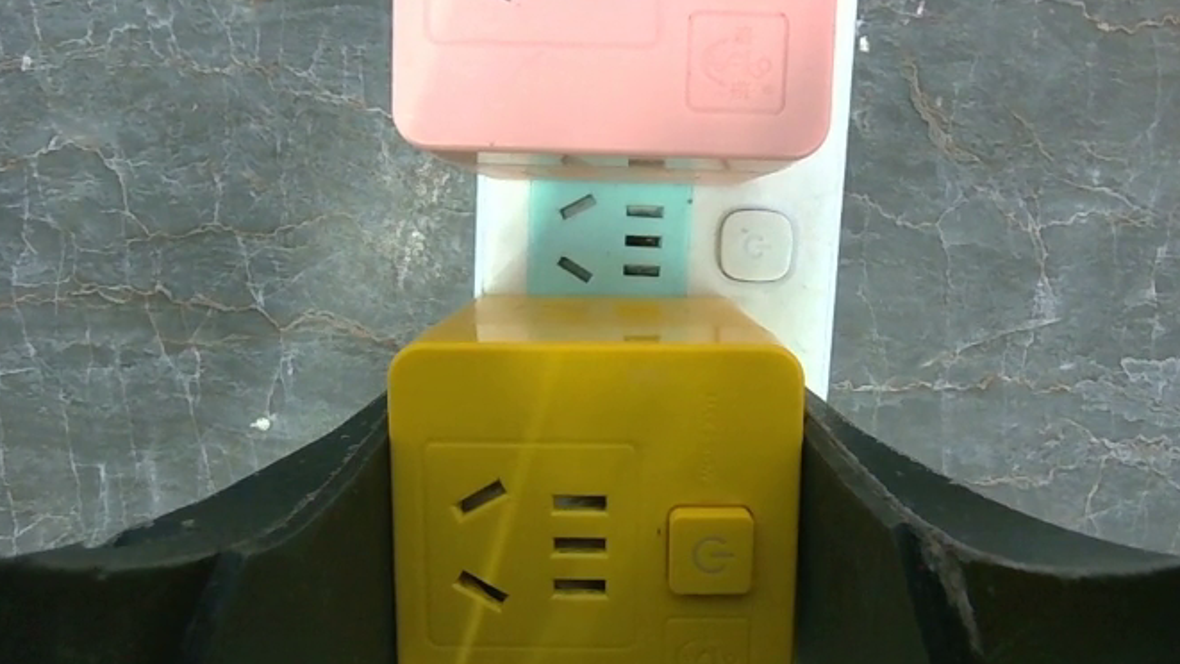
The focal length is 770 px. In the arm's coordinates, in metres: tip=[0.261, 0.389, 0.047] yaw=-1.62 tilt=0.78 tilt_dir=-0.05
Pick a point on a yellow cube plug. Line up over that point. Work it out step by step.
Yellow cube plug: at (597, 539)
Where the gripper would land: (600, 387)
Error right in the picture: about 0.000 m
Error up in the picture: about -0.013 m
Picture right, in the arm's axes = (cos(yaw), sin(yaw)) = (cos(-1.62), sin(-1.62)) = (-0.049, -0.999)
Picture up, in the arm's axes = (-sin(yaw), cos(yaw)) = (0.999, -0.049)
Move = error right * picture right + error up * picture up = 0.000 * (-0.049, -0.999) + (-0.013) * (0.999, -0.049) = (-0.013, 0.001) m
Goal = tip + move = (0.261, 0.389) + (-0.013, 0.001) = (0.248, 0.390) m
Length of the move = sqrt((-0.013)^2 + 0.001^2) = 0.013 m
Lined up before moving (within 0.02 m)? 0.013 < 0.02, so yes
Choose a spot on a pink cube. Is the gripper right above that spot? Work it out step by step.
Pink cube: at (606, 15)
Where the gripper would land: (600, 387)
Error right in the picture: about 0.001 m
Error up in the picture: about 0.059 m
Picture right, in the arm's axes = (cos(yaw), sin(yaw)) = (cos(-1.62), sin(-1.62)) = (-0.049, -0.999)
Picture up, in the arm's axes = (-sin(yaw), cos(yaw)) = (0.999, -0.049)
Move = error right * picture right + error up * picture up = 0.001 * (-0.049, -0.999) + 0.059 * (0.999, -0.049) = (0.059, -0.004) m
Goal = tip + move = (0.261, 0.389) + (0.059, -0.004) = (0.320, 0.385) m
Length of the move = sqrt(0.059^2 + (-0.004)^2) = 0.059 m
Lined up (within 0.02 m)? 0.059 >= 0.02, so no
